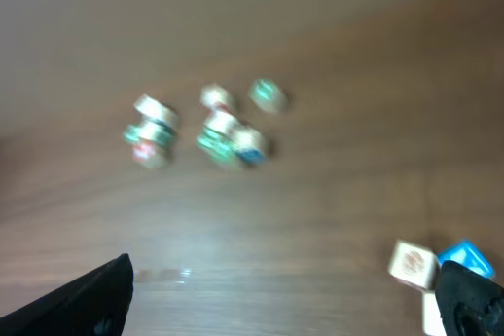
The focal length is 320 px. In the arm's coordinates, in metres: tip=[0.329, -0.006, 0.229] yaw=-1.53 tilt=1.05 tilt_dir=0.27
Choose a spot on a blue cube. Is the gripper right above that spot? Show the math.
Blue cube: at (464, 253)
Going straight down, the gripper lands at: (381, 334)
Error right in the picture ≈ 0.078 m
Error up in the picture ≈ 0.054 m
Picture right, in the arm's axes = (cos(yaw), sin(yaw)) = (cos(-1.53), sin(-1.53)) = (0.041, -0.999)
Picture up, in the arm's axes = (-sin(yaw), cos(yaw)) = (0.999, 0.041)
Move = error right × picture right + error up × picture up = 0.078 × (0.041, -0.999) + 0.054 × (0.999, 0.041) = (0.057, -0.076) m
Target = tip + move = (0.329, -0.006) + (0.057, -0.076) = (0.386, -0.082) m
Length of the move = √(0.057² + (-0.076)²) = 0.095 m
Lined up (within 0.02 m)? 0.095 ≥ 0.02, so no
